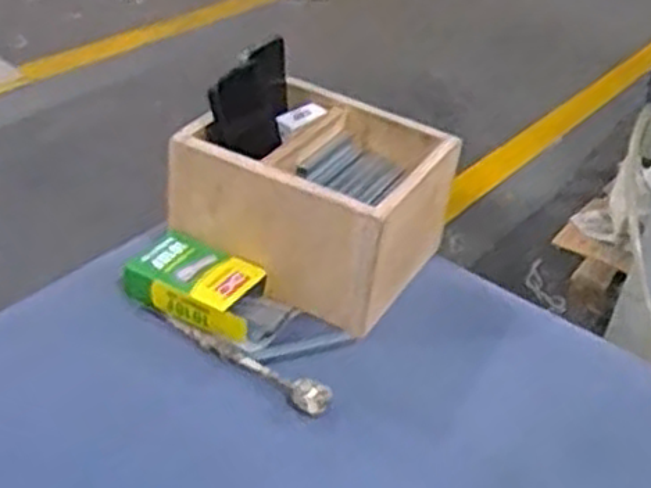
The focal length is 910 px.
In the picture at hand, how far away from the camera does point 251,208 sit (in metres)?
0.833

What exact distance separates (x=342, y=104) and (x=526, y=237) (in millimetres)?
1509

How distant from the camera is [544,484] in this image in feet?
2.403

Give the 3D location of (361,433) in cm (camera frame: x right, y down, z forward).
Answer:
(3.0, 15.7, 75.1)

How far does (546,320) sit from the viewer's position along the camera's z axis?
2.868 ft

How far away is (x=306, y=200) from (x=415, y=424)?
21.6 centimetres

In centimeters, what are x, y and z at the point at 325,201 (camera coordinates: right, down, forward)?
(0.0, -3.7, 79.1)

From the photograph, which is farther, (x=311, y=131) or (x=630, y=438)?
(x=311, y=131)

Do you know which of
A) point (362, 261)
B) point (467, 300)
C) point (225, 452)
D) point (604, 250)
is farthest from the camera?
point (604, 250)

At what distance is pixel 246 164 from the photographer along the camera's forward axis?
817 millimetres

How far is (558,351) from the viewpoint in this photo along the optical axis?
84.5 cm

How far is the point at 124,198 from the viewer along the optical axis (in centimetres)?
235.7

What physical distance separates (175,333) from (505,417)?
0.299 metres

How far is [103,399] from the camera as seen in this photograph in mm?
754

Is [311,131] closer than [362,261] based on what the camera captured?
No

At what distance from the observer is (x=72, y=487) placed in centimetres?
68.5

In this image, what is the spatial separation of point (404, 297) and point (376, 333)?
0.213 ft

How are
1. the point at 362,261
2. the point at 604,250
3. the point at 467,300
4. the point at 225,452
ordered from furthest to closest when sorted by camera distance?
the point at 604,250
the point at 467,300
the point at 362,261
the point at 225,452

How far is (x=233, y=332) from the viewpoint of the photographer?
0.804 meters

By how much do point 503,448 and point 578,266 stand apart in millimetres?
1444

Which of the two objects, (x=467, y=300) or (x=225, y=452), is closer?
(x=225, y=452)

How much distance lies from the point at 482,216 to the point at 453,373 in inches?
66.01

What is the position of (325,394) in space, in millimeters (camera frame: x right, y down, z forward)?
(0, 124, 746)
